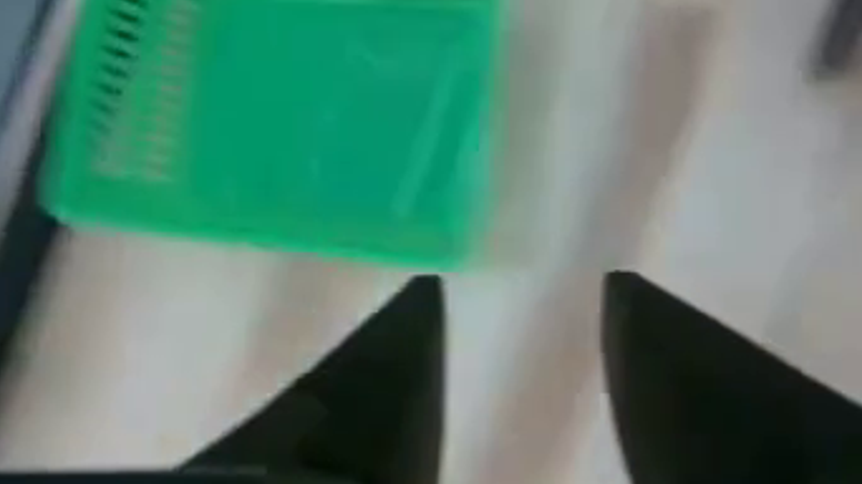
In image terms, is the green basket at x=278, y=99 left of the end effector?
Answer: yes
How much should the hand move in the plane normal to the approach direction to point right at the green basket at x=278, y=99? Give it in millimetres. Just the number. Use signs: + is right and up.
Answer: [-78, -30]
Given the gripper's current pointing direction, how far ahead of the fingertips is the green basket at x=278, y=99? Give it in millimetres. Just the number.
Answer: 221
